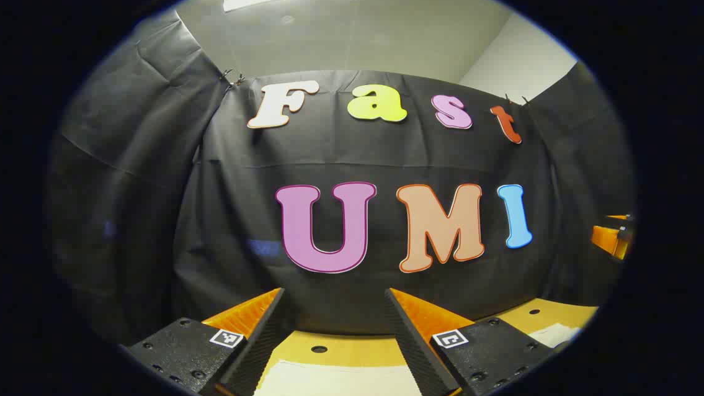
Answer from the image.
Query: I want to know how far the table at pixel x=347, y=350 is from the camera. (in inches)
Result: Looks like 18.2 in.
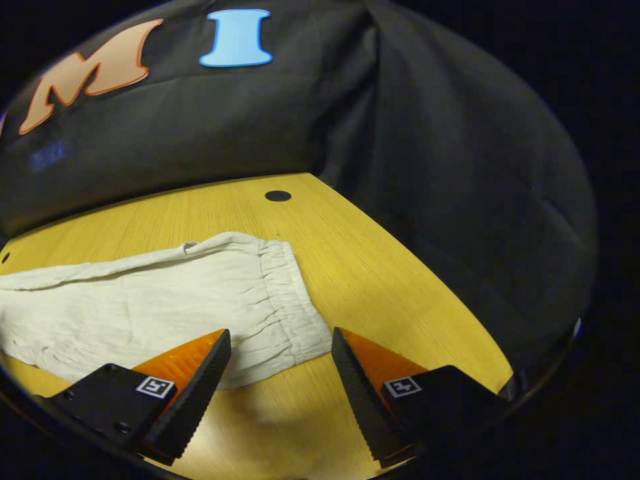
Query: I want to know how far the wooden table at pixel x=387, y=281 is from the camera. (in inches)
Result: Looks like 10.0 in.
